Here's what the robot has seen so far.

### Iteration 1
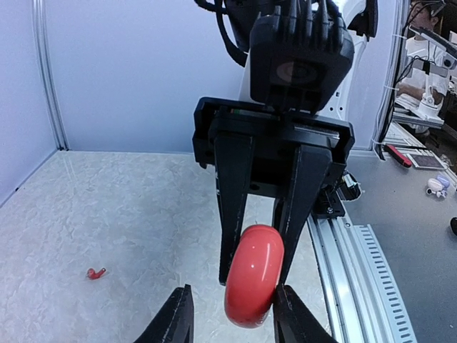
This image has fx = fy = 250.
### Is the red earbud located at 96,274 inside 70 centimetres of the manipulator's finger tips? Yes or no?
Yes.


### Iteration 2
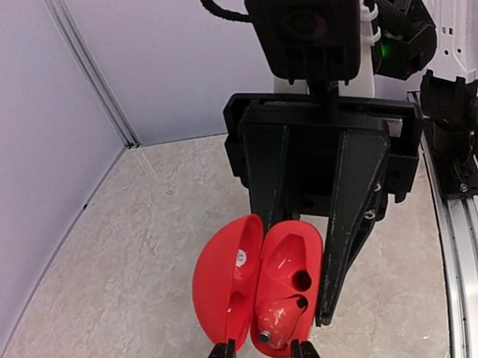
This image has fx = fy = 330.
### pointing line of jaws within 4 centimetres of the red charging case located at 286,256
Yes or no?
Yes.

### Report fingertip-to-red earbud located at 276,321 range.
Roughly 1.2 centimetres.

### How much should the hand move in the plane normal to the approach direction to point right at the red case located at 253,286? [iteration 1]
Right: 0.8 centimetres, up: 0.9 centimetres.

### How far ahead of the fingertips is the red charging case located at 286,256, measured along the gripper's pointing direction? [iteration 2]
Roughly 3.1 centimetres.


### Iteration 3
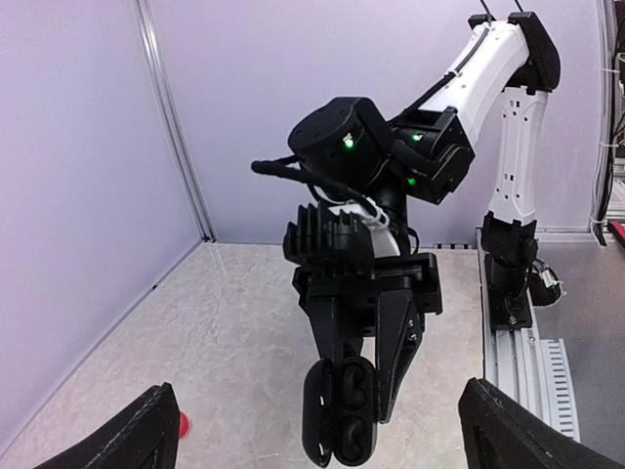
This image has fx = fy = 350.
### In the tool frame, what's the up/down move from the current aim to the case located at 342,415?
Down: 8.3 centimetres.

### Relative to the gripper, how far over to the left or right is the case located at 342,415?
Right: 1.5 centimetres.

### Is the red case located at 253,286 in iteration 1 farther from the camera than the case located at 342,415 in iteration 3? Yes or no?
No.

